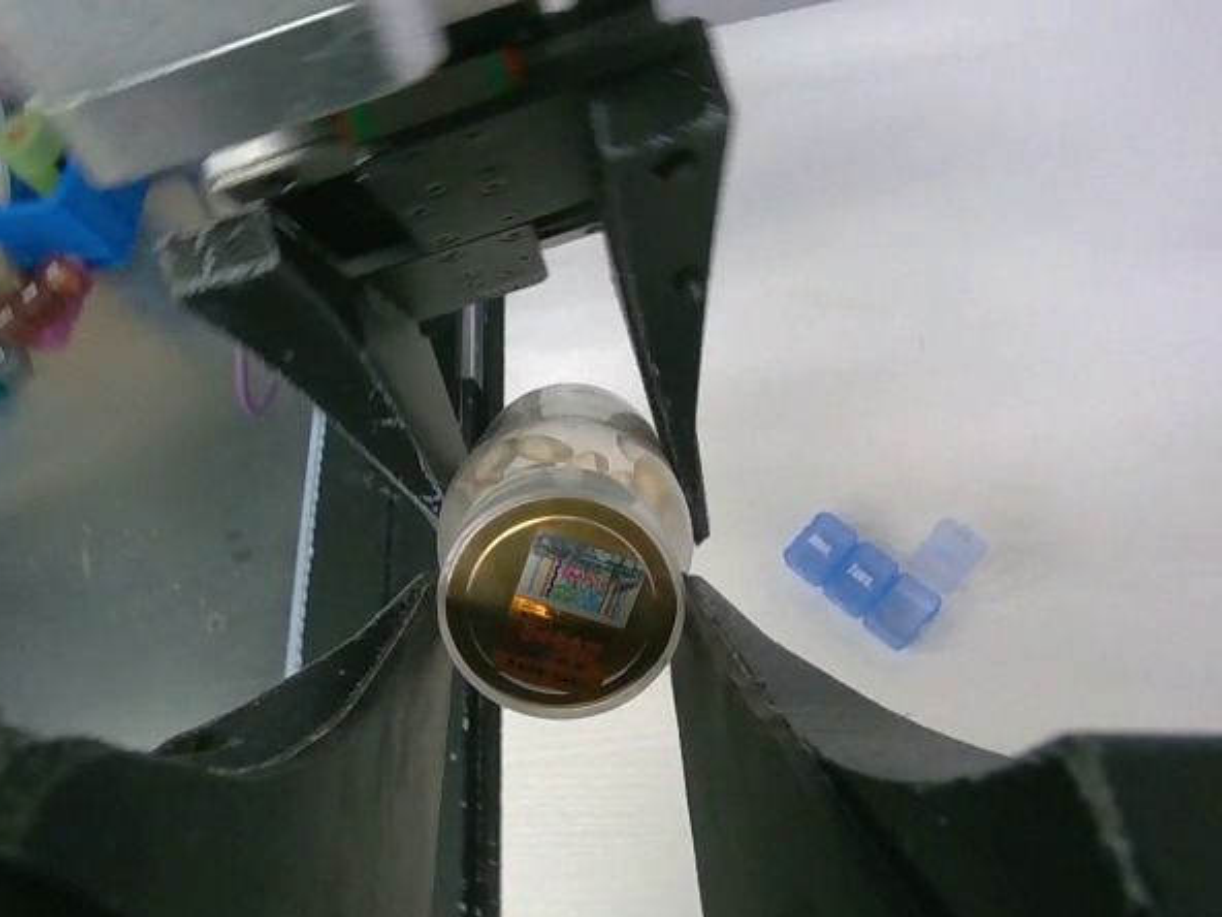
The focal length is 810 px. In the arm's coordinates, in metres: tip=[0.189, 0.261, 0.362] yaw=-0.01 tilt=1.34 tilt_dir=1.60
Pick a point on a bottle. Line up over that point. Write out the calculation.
Bottle: pixel (564, 525)
Spot straight below the gripper: (561, 584)
Offset right in the picture ≈ 0.005 m
Offset up in the picture ≈ 0.002 m
Picture right, in the arm's axes = (cos(yaw), sin(yaw)) = (cos(-0.01), sin(-0.01)) = (1.000, -0.010)
Picture up, in the arm's axes = (-sin(yaw), cos(yaw)) = (0.010, 1.000)
Move = offset right × picture right + offset up × picture up = 0.005 × (1.000, -0.010) + 0.002 × (0.010, 1.000) = (0.005, 0.002) m
New position = tip + move = (0.189, 0.261) + (0.005, 0.002) = (0.194, 0.263) m
Distance to move = √(0.005² + 0.002²) = 0.005 m
Lined up before moving (within 0.02 m)? 0.005 < 0.02, so yes
